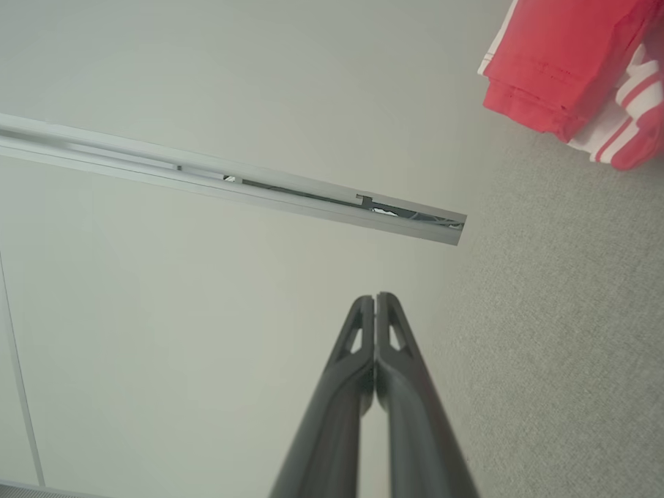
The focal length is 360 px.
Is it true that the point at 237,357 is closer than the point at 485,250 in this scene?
No

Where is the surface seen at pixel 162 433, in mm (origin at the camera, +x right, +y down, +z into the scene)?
(-427, 468, 930)

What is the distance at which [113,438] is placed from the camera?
36.27 inches

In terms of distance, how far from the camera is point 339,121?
28.18 inches

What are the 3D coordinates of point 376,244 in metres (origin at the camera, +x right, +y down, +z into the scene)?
(0.096, -0.010, 0.770)

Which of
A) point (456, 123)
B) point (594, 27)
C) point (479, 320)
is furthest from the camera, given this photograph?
point (456, 123)

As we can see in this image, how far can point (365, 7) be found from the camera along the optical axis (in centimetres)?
65.8

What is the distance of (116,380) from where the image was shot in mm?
895

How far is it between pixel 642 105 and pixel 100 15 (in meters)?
0.856

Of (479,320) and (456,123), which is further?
(456,123)

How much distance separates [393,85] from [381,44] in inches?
2.81

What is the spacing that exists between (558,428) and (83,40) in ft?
3.047

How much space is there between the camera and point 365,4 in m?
0.656

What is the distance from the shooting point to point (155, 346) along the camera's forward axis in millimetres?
867

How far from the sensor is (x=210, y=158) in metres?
0.750

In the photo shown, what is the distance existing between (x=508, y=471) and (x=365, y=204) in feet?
1.815

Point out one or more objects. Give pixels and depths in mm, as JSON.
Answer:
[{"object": "garment", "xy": [607, 61], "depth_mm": 187}]

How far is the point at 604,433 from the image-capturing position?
0.570ft
